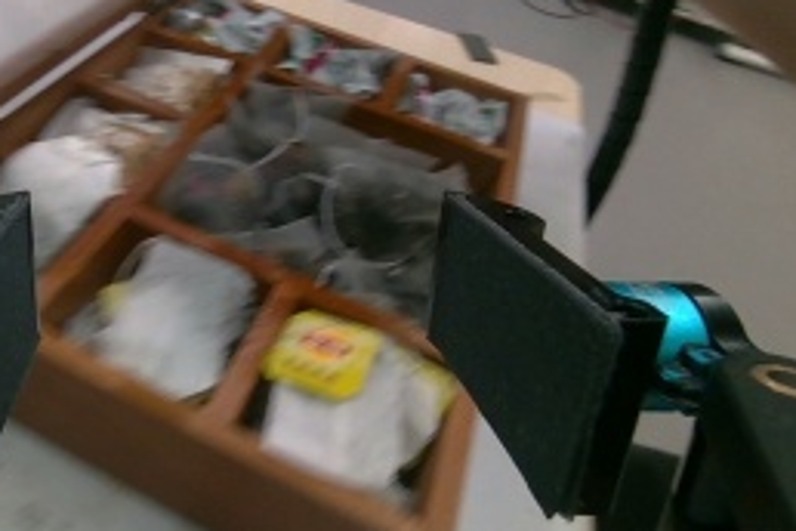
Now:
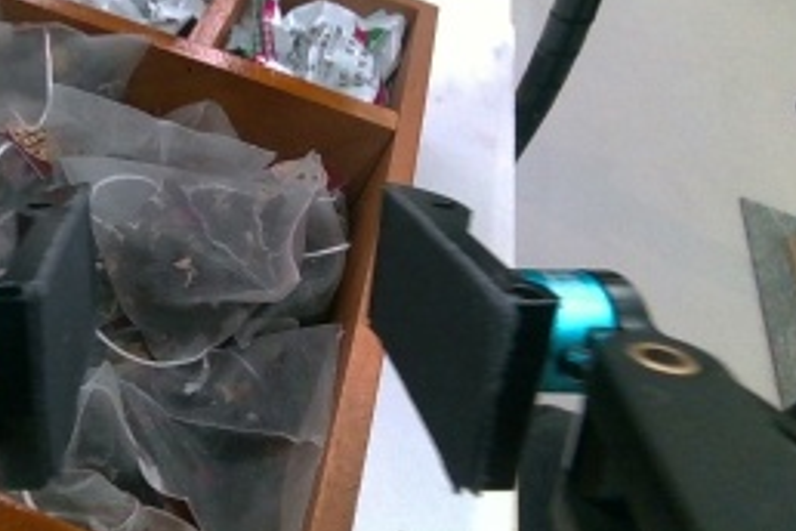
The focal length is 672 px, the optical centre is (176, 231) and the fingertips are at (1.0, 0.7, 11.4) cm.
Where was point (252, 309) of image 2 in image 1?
[425, 241]
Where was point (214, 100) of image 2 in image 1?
[390, 138]
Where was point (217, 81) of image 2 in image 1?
[393, 127]
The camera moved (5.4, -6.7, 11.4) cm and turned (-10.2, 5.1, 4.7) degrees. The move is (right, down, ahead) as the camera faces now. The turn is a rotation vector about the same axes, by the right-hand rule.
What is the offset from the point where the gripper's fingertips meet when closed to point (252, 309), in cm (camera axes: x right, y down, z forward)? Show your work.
In image 1: (425, 241)
Lens distortion: small
Corrected for the turn = (425, 241) rotated by (10.2, -5.1, -4.7) degrees = (357, 104)
Parallax in y = 104 - 309 = -205 px
Pixels from centre = 104 - 231 = -127 px
Depth = (focal length · move down - pixels from centre · move ahead) / parallax = (672 · (-6.7) - (-127) · 11.4) / (-205) = (-4502.4 - (-1447.8)) / (-205) = -3054.6 / (-205) = 14.9 cm
Right of the camera = (x - centre x) · depth / focal length = (252 - 176) · 14.9 / 672 = 1.7 cm
Down from the camera = (y - centre y) · depth / focal length = (309 - 231) · 14.9 / 672 = 1.7 cm
From the fingertips = (right, down, depth) - fingertips = (1.7, 1.7, 14.9) - (1.0, 0.7, 11.4) = (0.7, 1.0, 3.5) cm
Between the fingers? no
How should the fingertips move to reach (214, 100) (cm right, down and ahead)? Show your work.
In image 1: (390, 138)
Lens distortion: small
Corrected for the turn = (390, 138) rotated by (10.2, -5.1, -4.7) degrees = (320, 0)
Parallax in x = 320 - 214 = 106 px
Pixels from centre = 320 - 176 = 144 px
Depth = (focal length · move right - pixels from centre · move ahead) / parallax = (672 · 5.4 - 144 · 11.4) / 106 = (3628.8 - 1641.6) / 106 = 1987.2 / 106 = 18.7 cm
Right of the camera = (x - centre x) · depth / focal length = (214 - 176) · 18.7 / 672 = 1.1 cm
Down from the camera = (y - centre y) · depth / focal length = (100 - 231) · 18.7 / 672 = -3.6 cm
From the fingertips = (right, down, depth) - fingertips = (1.1, -3.6, 18.7) - (1.0, 0.7, 11.4) = (0.1, -4.3, 7.3) cm
Between the fingers? no
